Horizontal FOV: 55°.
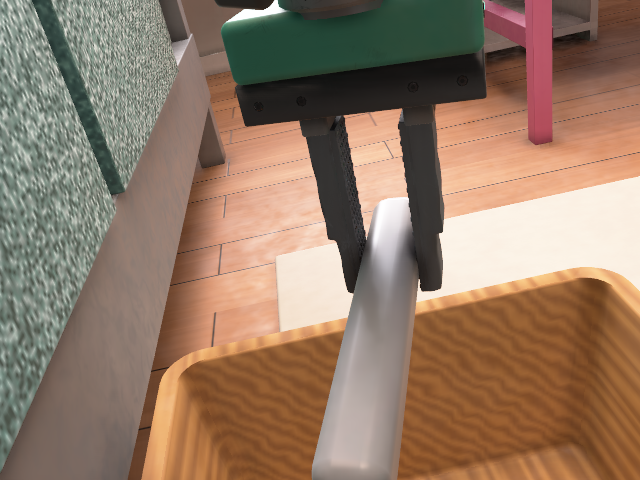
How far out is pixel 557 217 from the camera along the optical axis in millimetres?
1150

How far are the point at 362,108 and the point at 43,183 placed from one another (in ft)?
1.170

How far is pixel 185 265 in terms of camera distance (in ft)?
4.267

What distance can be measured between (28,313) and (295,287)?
0.692 metres

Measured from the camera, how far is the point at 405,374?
263mm

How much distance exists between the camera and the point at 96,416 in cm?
54.7

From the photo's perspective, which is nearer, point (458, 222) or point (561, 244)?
point (561, 244)

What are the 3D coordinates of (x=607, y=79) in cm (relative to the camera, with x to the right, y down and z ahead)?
(83.3, -46.5, 176.3)

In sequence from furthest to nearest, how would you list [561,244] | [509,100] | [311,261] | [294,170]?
[509,100], [294,170], [311,261], [561,244]

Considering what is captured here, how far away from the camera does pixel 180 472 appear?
0.545m

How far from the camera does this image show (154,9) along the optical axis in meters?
1.159

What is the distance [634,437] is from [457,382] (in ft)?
0.578

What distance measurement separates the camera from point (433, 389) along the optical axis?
2.188ft

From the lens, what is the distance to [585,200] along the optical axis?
1183 millimetres

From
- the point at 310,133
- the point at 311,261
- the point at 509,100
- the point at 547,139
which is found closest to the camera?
the point at 310,133

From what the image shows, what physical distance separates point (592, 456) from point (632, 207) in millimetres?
605

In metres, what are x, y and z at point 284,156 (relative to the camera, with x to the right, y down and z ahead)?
(-0.101, -0.238, 1.735)

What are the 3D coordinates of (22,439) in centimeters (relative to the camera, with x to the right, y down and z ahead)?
(-20.7, 13.9, 42.3)

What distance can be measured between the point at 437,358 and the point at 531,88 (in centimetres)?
97.5

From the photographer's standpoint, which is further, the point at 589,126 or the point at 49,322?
the point at 589,126

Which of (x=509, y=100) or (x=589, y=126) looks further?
(x=509, y=100)

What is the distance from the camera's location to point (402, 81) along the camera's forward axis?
261 mm

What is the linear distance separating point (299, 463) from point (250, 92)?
1.714 ft
